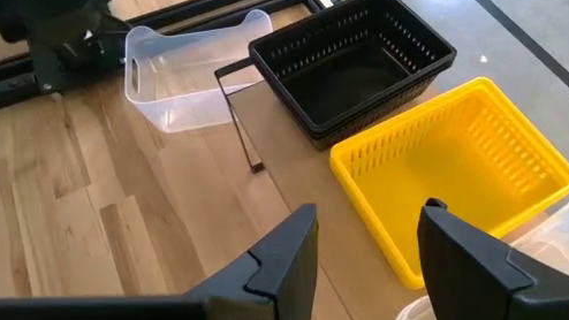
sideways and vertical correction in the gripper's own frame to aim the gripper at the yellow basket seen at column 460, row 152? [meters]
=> 0.105 meters right, then 0.064 meters down
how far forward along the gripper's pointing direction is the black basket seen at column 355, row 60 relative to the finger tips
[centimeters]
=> about 34.6 centimeters
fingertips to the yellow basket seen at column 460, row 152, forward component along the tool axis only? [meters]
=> about 0.231 meters
